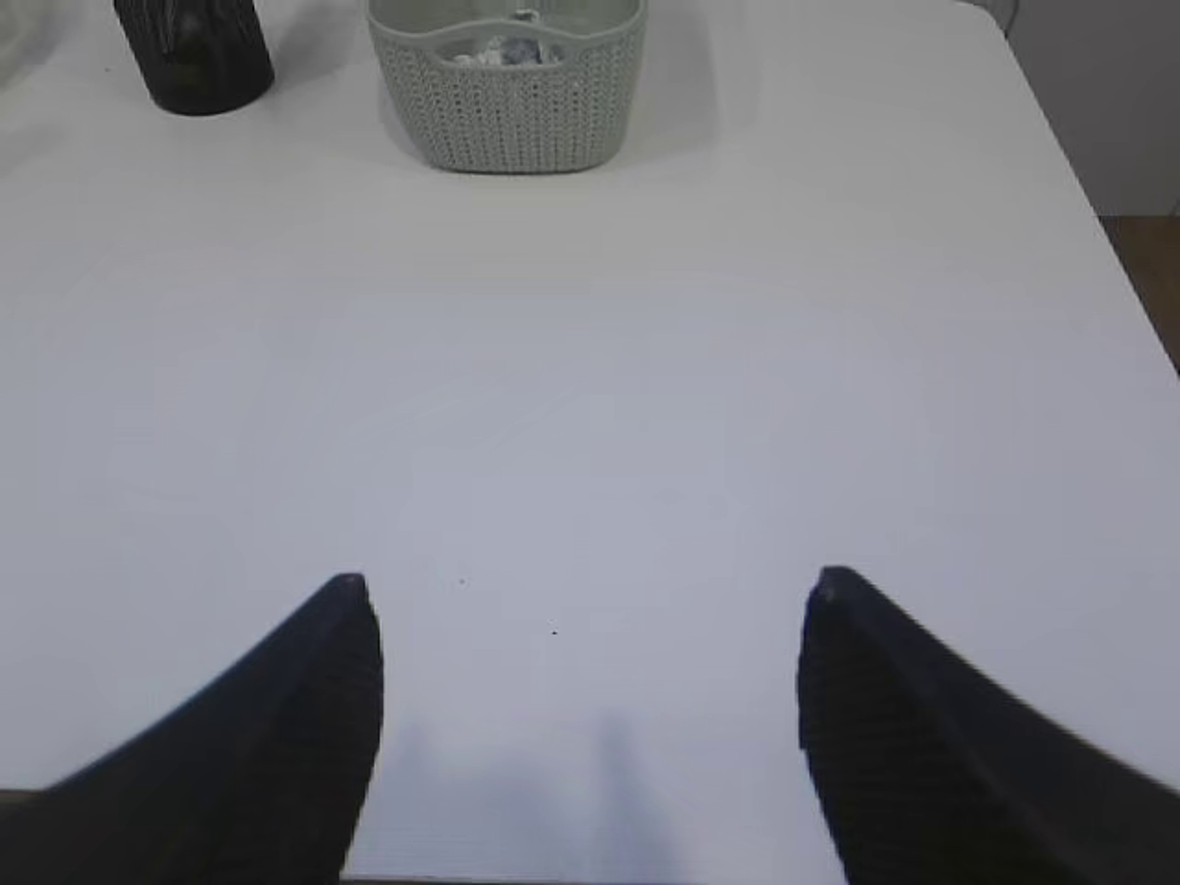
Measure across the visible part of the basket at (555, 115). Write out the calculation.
True span ≈ 13.7 cm
Edges: (388, 86), (635, 86)
Span in the image = 635 - 388 = 247 px
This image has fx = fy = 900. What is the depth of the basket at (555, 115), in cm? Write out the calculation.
Distance = focal length · true span / span in the image = 900 · 13.7 / 247 = 49.9 cm
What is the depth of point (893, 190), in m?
0.529
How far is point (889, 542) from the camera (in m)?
0.386
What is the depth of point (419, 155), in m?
0.555
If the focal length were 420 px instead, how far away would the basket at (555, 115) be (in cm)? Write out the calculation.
Distance = focal length · true span / span in the image = 420 · 13.7 / 247 = 23.3 cm
